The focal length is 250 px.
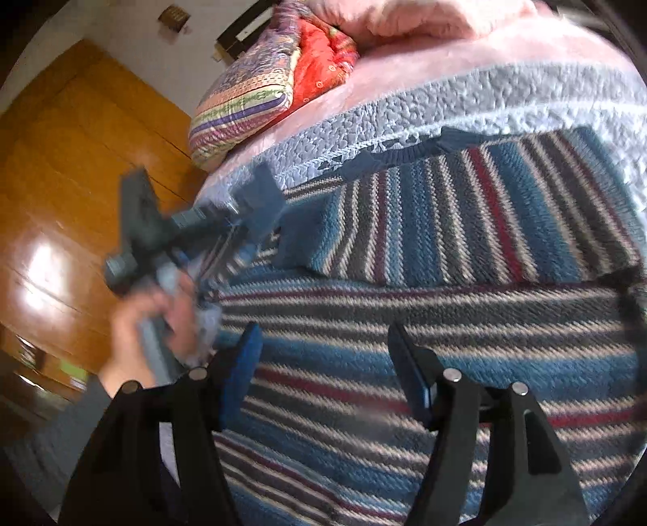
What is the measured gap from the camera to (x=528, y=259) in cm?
14.0

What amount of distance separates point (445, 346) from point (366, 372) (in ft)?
0.223

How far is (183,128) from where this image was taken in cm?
177.1

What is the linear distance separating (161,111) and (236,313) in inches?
92.21

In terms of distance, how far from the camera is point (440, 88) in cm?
30.6

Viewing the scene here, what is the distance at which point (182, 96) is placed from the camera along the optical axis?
5.230 feet

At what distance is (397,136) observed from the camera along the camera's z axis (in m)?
0.313

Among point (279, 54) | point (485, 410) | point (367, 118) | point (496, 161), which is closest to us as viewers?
point (485, 410)

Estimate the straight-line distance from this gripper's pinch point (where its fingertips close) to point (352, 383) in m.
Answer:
0.091

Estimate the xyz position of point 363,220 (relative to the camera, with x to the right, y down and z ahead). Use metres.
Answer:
(0.042, -0.047, 0.262)

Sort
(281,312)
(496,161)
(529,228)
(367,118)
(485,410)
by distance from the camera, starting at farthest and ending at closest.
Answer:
(367,118) → (281,312) → (496,161) → (529,228) → (485,410)

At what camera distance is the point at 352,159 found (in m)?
0.334

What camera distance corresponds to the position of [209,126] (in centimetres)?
63.8

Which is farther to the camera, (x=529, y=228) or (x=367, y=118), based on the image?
(x=367, y=118)

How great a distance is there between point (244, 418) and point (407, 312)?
0.218m

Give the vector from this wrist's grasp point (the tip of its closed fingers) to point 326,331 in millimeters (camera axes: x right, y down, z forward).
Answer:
(1, 27, 101)

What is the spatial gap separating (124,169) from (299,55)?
66.09 inches

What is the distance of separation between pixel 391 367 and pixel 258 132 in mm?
819

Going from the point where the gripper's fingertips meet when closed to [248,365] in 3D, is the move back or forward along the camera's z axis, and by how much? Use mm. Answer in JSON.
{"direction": "back", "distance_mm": 34}

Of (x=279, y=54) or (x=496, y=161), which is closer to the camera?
(x=496, y=161)

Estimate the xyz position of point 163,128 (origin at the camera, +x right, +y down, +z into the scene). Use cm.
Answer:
(-142.1, -120.0, 159.7)

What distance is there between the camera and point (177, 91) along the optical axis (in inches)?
60.29

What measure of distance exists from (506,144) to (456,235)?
0.425 ft

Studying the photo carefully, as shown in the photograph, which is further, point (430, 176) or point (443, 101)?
point (443, 101)

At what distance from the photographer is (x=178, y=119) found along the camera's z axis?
5.627ft

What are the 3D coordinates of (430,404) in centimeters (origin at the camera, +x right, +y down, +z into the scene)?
(3.4, 4.5, 6.5)

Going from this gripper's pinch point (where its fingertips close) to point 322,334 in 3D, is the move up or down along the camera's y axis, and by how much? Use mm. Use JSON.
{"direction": "down", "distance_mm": 31}
